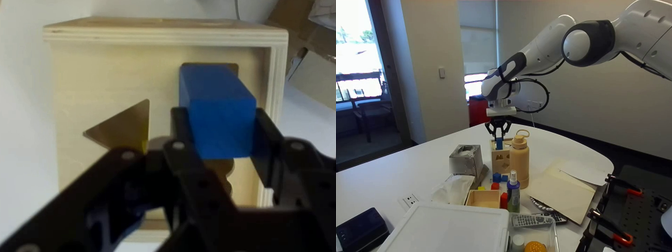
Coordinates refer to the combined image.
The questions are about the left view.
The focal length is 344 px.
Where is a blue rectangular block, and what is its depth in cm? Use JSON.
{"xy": [213, 84], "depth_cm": 17.0}
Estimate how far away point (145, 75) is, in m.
0.208
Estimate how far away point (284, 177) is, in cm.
11.9
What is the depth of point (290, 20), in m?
0.293
